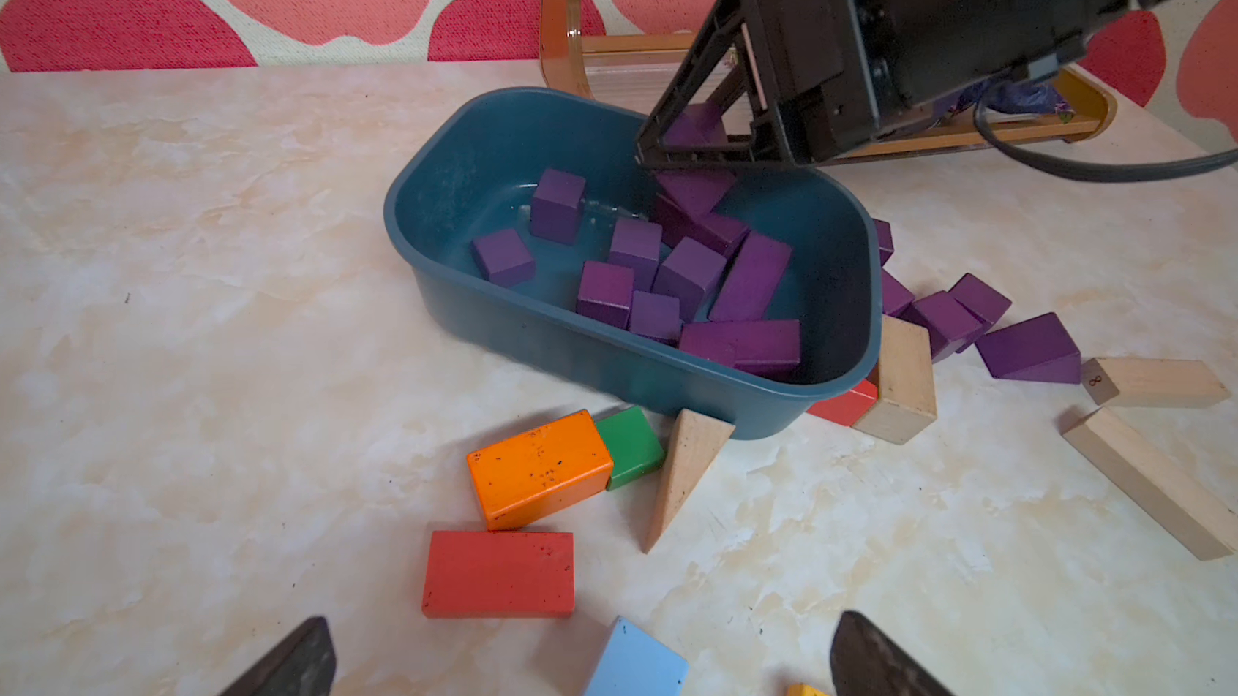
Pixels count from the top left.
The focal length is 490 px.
Cropping slivers off the image's lower edge, which object is lost sooner, the light-blue block at pixel (x=636, y=683) or the red block at pixel (x=494, y=573)?
A. the red block B. the light-blue block
B. the light-blue block
If the screen darkens row by row starting at the bottom, which of the light-blue block at pixel (x=636, y=683) or the red block at pixel (x=494, y=573) goes dark first?
A. the light-blue block B. the red block
A. the light-blue block
